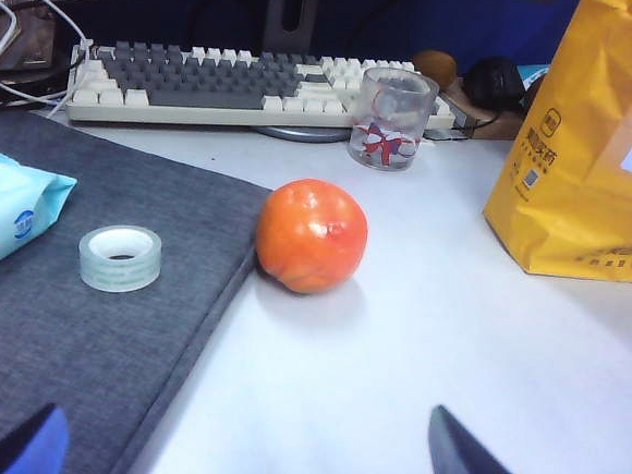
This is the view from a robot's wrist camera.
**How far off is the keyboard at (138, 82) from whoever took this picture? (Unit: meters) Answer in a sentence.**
The range from the camera to the keyboard at (138, 82) is 0.526 m.

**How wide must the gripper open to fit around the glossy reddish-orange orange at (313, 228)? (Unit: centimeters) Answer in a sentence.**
The glossy reddish-orange orange at (313, 228) is approximately 7.0 cm in width.

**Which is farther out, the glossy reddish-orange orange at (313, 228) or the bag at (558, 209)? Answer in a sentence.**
Given the glossy reddish-orange orange at (313, 228) and the bag at (558, 209), the farther one from the lens is the bag.

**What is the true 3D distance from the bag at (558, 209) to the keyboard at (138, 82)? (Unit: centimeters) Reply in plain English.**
Straight-line distance, the bag at (558, 209) to the keyboard at (138, 82): 41.8 cm.

